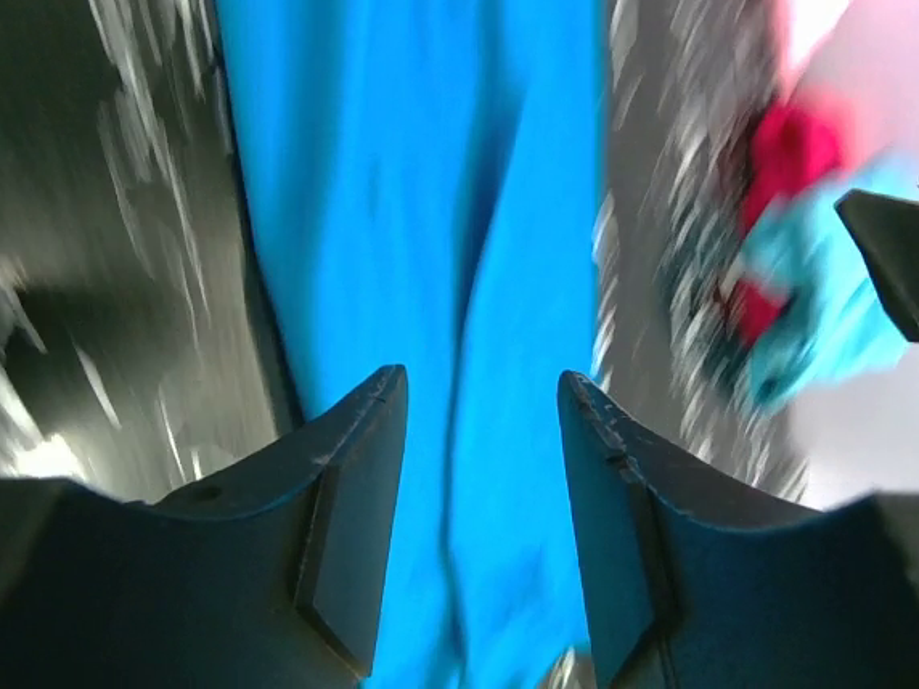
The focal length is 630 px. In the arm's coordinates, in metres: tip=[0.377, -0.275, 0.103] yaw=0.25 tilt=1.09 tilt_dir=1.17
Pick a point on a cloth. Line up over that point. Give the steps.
Cloth: at (415, 61)
Spot straight below the gripper: (282, 350)
Gap right in the picture ≈ 0.043 m
Gap up in the picture ≈ 0.099 m
Picture right, in the arm's axes = (cos(yaw), sin(yaw)) = (cos(0.25), sin(0.25)) = (0.969, 0.247)
Picture up, in the arm's axes = (-sin(yaw), cos(yaw)) = (-0.247, 0.969)
Move = gap right × picture right + gap up × picture up = 0.043 × (0.969, 0.247) + 0.099 × (-0.247, 0.969) = (0.017, 0.107) m
New position = tip + move = (0.377, -0.275) + (0.017, 0.107) = (0.394, -0.168) m
Distance to move = √(0.017² + 0.107²) = 0.108 m
Lined up before moving (within 0.02 m)? 0.108 ≥ 0.02, so no
